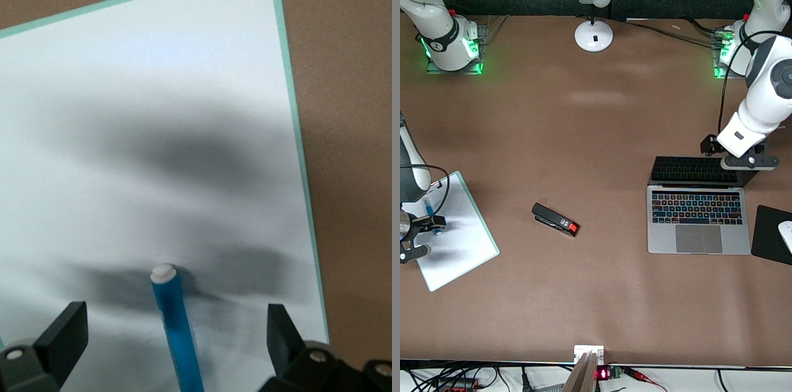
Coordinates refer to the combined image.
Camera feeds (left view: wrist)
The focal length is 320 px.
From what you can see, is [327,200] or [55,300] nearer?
[327,200]

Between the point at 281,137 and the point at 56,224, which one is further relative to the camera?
the point at 56,224

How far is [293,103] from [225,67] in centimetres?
4.0

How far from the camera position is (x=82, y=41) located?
6.38 inches

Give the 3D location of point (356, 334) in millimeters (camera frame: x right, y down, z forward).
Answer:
(102, 88, 198)

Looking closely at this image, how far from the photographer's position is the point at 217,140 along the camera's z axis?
17.1 cm

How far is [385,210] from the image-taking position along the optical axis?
17.6 centimetres

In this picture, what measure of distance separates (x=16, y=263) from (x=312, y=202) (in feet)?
0.600

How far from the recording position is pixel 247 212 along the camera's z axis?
18.0 centimetres

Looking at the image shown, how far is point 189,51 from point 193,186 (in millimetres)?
70

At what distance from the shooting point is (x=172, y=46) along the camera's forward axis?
6.30 inches

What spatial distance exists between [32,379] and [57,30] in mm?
156

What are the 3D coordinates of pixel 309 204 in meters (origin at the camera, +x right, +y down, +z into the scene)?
(0.064, 0.005, 0.177)

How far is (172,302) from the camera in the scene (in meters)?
0.182

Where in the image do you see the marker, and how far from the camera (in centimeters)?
(176,331), 18.6 centimeters

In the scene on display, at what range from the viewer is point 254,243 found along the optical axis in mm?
185

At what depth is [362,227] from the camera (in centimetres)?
17.9

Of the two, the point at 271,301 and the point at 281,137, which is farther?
the point at 271,301
